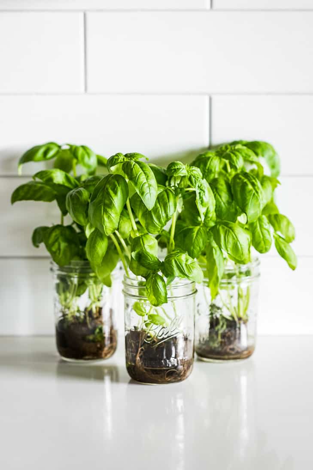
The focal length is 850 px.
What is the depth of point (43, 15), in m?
1.104
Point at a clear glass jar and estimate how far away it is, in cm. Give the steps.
Location: (159, 333)
Opposite edges: (144, 279), (159, 383)
Size in the image = sqrt((159 - 144)^2 + (383 - 279)^2) = 105 px
Physical size ≈ 12.1 cm
Depth = focal length * physical size / size in the image = 850 * 12.1 / 105 = 98.0 cm
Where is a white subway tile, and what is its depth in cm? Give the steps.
Location: (286, 298)
Opposite edges: (283, 261), (286, 333)
Size in the image = sqrt((286 - 283)^2 + (333 - 261)^2) = 72 px
Physical size ≈ 9.8 cm
Depth = focal length * physical size / size in the image = 850 * 9.8 / 72 = 115.7 cm
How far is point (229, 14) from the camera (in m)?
1.101
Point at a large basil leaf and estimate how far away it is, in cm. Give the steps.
Location: (214, 266)
Opposite edges: (211, 236), (214, 297)
Size in the image = sqrt((214 - 211)^2 + (297 - 236)^2) = 61 px
Physical size ≈ 7.1 cm
Depth = focal length * physical size / size in the image = 850 * 7.1 / 61 = 98.9 cm
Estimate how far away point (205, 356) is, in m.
1.070
